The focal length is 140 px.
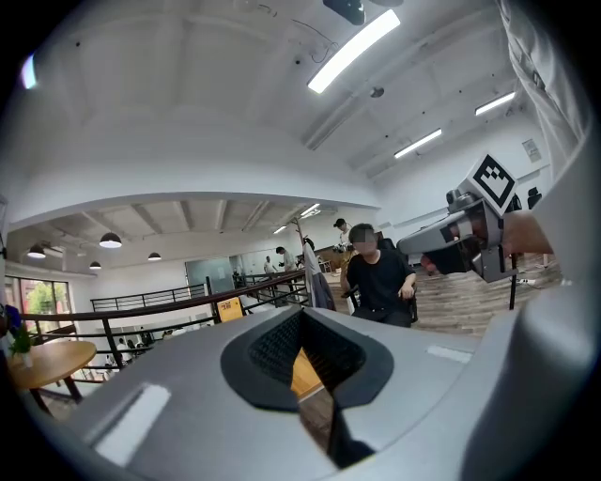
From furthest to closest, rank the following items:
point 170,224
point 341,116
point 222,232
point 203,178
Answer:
point 222,232, point 170,224, point 341,116, point 203,178

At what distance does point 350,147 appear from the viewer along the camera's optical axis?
311.0 centimetres

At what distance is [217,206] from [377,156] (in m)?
5.417

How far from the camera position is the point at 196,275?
5.408 meters

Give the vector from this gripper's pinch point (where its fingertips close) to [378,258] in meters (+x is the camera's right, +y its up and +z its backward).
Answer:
(0.691, -0.131, -1.023)

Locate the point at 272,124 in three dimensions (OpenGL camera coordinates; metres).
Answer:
(-0.502, 2.199, -2.292)

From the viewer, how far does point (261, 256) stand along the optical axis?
21.262 ft

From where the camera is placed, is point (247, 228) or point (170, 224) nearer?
point (170, 224)

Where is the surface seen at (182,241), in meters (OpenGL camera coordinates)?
(-4.988, -0.180, -5.093)

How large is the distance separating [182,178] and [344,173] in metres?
3.383

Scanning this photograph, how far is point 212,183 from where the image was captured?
5.022ft

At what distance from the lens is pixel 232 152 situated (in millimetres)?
1801

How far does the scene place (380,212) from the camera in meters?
4.338

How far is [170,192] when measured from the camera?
1.215m

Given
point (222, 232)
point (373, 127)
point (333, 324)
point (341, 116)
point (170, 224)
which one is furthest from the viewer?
point (222, 232)

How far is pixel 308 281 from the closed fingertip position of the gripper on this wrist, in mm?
1629

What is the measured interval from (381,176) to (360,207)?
1773mm

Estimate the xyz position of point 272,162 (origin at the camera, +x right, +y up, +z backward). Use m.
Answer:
(-0.432, 1.262, -2.174)

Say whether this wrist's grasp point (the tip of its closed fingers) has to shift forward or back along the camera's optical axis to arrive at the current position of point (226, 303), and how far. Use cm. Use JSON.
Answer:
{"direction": "forward", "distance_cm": 78.5}

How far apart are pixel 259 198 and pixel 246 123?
5.059 feet

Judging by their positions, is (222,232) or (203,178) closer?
(203,178)

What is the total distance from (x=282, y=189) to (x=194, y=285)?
599.7cm

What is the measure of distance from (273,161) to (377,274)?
2.222 metres

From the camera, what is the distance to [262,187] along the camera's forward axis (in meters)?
1.920

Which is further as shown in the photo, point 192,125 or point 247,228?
point 247,228

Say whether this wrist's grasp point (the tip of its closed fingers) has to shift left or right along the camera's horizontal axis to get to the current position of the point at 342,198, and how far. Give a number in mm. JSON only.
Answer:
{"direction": "right", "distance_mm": 945}

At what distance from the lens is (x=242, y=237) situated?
6.613 meters
